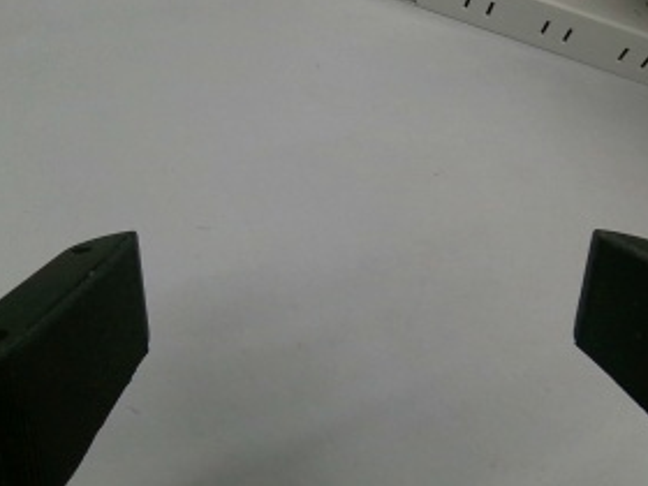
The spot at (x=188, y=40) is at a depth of 23.4 cm.
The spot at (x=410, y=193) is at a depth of 20.5 cm.
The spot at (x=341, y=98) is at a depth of 22.9 cm.
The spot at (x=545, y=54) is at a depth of 27.6 cm.
